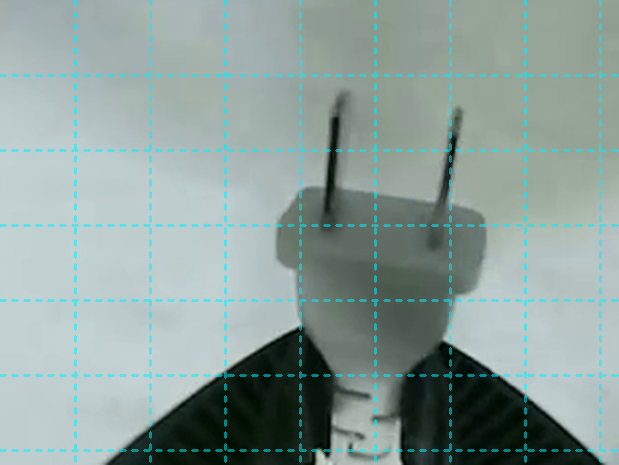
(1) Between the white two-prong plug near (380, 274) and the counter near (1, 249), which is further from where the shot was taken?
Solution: The farther one is the counter.
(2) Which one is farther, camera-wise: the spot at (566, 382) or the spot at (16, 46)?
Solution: Probably the spot at (566, 382).
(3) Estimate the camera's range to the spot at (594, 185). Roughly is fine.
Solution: Approximately 14 centimeters.
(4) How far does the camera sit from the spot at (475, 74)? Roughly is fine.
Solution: I'd say 13 centimeters.
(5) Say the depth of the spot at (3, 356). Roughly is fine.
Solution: Roughly 16 centimeters from the viewpoint.
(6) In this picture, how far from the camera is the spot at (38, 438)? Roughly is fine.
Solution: The spot at (38, 438) sits about 17 centimeters away.
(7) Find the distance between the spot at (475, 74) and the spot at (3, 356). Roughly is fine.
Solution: It's about 9 centimeters.
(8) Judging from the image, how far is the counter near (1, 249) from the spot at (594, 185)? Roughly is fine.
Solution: Straight line: 9 centimeters.
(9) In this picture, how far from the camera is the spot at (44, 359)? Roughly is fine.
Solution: Roughly 16 centimeters.
